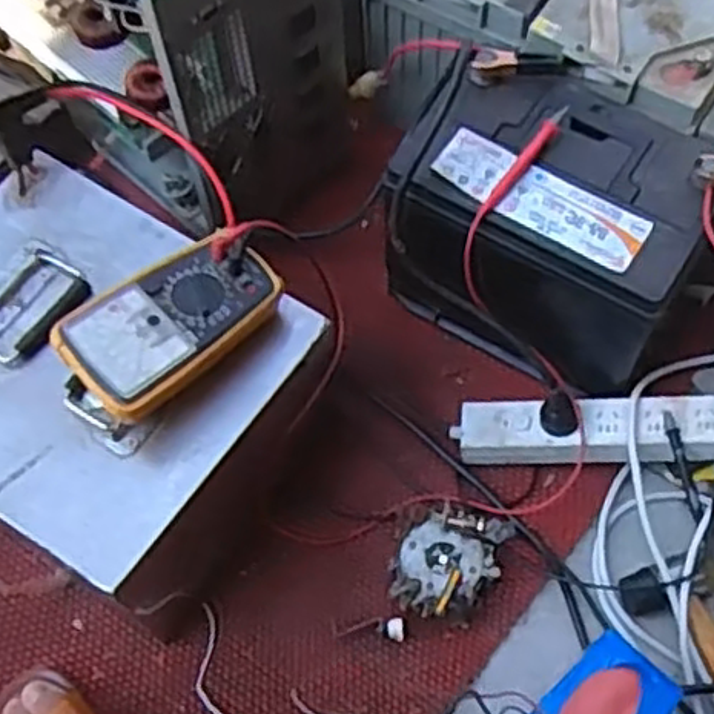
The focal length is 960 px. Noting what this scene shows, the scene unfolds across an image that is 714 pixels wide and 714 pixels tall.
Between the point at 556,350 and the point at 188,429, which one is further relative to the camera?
the point at 556,350

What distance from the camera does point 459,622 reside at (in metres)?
0.80

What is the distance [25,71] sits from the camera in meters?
1.11

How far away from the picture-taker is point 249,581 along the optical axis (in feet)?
2.72

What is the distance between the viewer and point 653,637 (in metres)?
0.79

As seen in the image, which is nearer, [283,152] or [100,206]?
[100,206]

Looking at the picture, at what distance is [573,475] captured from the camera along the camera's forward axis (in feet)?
2.73

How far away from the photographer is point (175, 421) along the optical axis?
0.73m

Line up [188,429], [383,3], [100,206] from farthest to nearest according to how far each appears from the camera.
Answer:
[383,3]
[100,206]
[188,429]

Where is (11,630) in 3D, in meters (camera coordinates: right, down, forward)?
(-0.298, 0.238, 0.825)

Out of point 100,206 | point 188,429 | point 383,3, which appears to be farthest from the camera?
point 383,3

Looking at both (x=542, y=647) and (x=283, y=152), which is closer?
(x=542, y=647)

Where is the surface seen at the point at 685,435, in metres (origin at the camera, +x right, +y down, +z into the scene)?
(0.284, 0.069, 0.816)

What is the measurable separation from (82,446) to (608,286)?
416 millimetres

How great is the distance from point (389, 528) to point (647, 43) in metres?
0.47

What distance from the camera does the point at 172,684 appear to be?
791mm

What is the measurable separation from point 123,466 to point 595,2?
0.56 metres

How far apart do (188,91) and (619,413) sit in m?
0.45

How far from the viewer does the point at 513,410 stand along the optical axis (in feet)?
2.81

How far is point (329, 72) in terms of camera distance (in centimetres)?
91.6

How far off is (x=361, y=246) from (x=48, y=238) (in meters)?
0.32

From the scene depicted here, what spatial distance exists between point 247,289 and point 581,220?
267mm

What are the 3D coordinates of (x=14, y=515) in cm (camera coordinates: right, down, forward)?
(-24.7, 11.6, 69.8)
